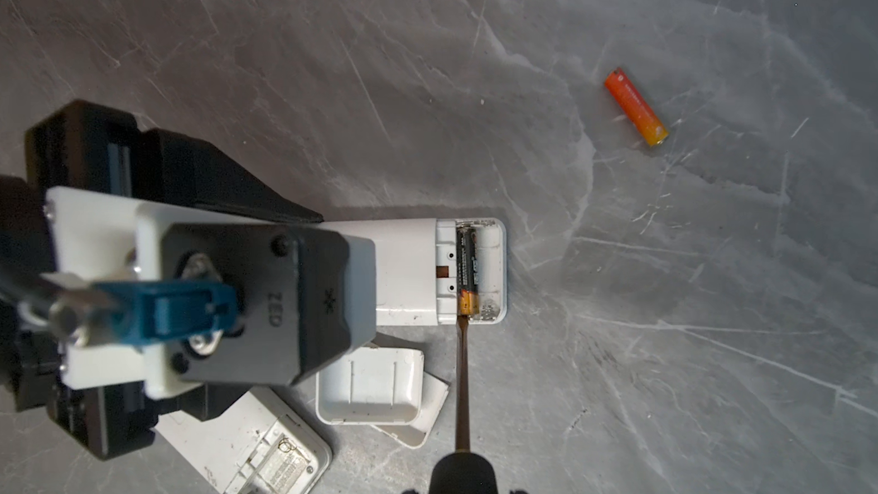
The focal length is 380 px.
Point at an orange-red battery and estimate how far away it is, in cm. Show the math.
Pixel: (638, 111)
Edge pixels: (609, 73), (661, 141)
Size in the image = √((661 - 609)² + (141 - 73)²) = 86 px
True size ≈ 4.2 cm
Depth = focal length · true size / size in the image = 380 · 4.2 / 86 = 18.6 cm
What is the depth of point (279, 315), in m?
0.07
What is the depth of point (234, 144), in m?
0.23
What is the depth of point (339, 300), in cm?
9.0
